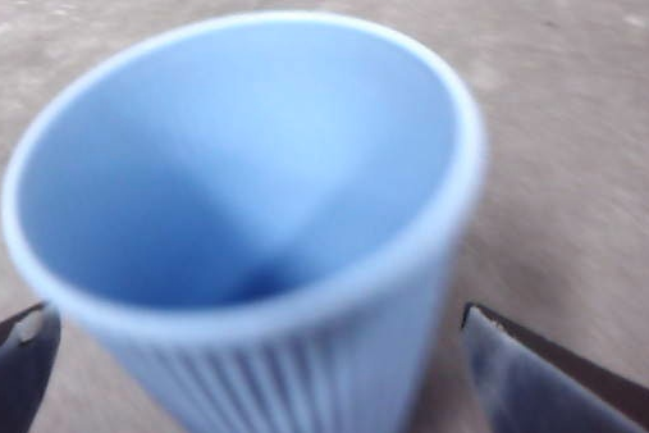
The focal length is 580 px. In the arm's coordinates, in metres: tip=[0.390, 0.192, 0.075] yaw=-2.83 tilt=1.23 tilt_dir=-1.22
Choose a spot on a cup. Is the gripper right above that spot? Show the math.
Cup: at (266, 283)
Where the gripper would land: (284, 432)
Offset right in the picture ~ -0.001 m
Offset up in the picture ~ 0.020 m
Picture right, in the arm's axes = (cos(yaw), sin(yaw)) = (cos(-2.83), sin(-2.83)) = (-0.952, -0.307)
Picture up, in the arm's axes = (-sin(yaw), cos(yaw)) = (0.307, -0.952)
Move = offset right * picture right + offset up * picture up = -0.001 * (-0.952, -0.307) + 0.020 * (0.307, -0.952) = (0.007, -0.019) m
Target = tip + move = (0.390, 0.192) + (0.007, -0.019) = (0.397, 0.173) m
Distance to move = sqrt(0.007**2 + (-0.019)**2) = 0.02025 m
Lined up (within 0.02 m)? 0.02025 >= 0.02, so no
